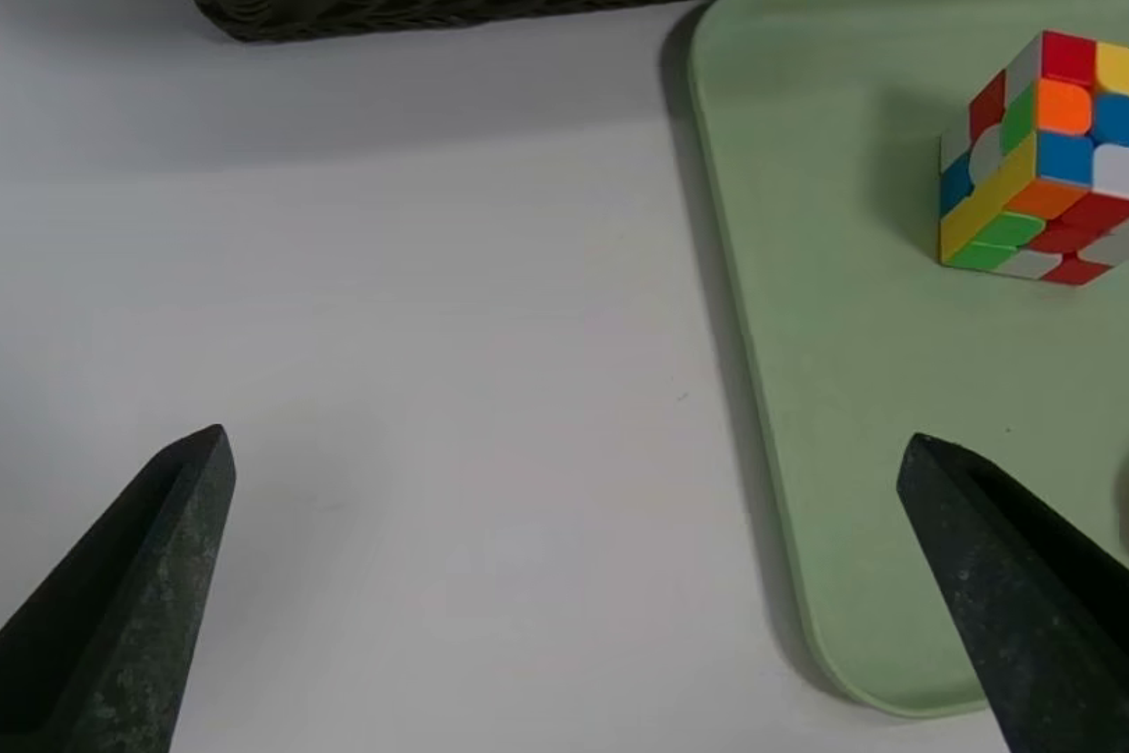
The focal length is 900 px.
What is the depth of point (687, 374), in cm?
30.9
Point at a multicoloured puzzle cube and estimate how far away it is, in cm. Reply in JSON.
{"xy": [1073, 147], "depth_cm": 27.4}
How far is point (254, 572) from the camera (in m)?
0.284
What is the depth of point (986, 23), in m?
0.349
